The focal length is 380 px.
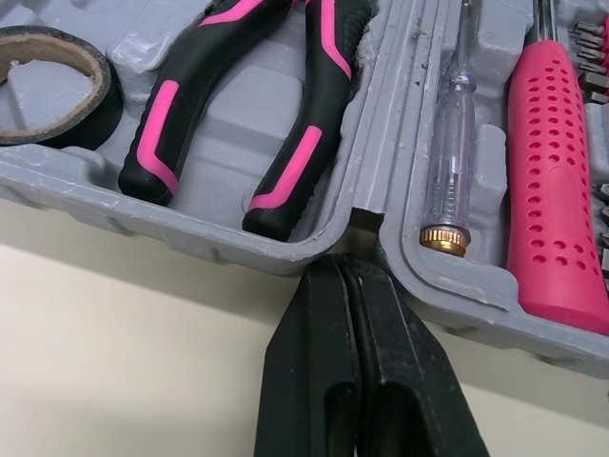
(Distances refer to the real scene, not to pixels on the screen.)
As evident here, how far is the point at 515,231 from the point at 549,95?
5.0 centimetres

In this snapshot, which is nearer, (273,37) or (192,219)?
(192,219)

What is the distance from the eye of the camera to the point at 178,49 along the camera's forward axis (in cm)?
10.8

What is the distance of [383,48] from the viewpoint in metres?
0.118

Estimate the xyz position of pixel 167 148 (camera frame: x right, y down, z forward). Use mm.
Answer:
(-34, -20, 94)

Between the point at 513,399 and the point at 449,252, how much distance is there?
0.134 ft

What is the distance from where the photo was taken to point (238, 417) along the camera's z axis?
0.279ft

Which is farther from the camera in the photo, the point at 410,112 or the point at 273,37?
the point at 273,37

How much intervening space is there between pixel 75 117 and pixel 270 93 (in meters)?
0.054

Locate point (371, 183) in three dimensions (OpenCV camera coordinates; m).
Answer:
(0.017, -0.011, 0.095)

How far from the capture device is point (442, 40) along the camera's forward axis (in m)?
0.122

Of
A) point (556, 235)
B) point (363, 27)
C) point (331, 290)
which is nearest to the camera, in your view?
point (331, 290)

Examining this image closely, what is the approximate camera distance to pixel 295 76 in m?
0.123

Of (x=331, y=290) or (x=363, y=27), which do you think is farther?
(x=363, y=27)

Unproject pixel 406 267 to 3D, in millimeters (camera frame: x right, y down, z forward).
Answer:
(23, 9, 85)

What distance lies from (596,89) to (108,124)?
0.535 ft

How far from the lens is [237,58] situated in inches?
4.70

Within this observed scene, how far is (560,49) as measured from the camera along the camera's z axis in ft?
0.432

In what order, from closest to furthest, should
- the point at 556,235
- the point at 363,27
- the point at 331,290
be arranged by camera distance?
the point at 331,290
the point at 556,235
the point at 363,27

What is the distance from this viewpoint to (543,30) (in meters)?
0.140

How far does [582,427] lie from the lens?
0.094 m

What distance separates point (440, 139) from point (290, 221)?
56 mm

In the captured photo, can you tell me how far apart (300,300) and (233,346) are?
0.023 meters
